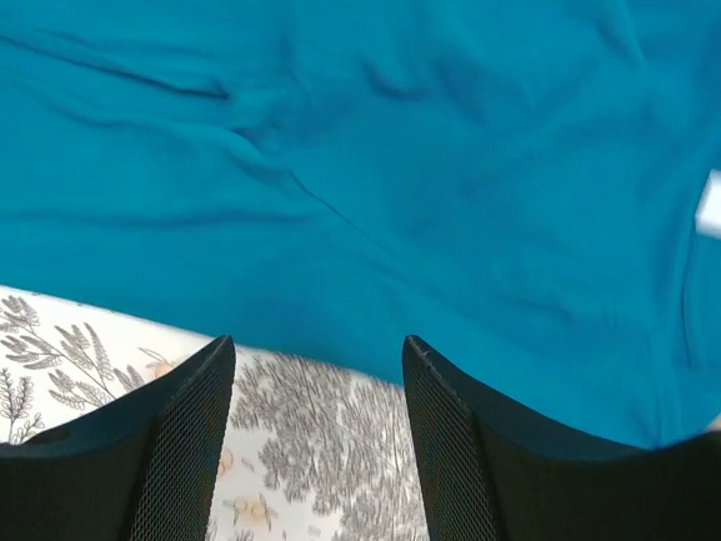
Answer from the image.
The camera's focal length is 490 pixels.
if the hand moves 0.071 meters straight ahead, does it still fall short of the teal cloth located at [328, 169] Yes
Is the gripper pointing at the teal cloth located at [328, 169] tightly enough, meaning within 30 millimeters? Yes
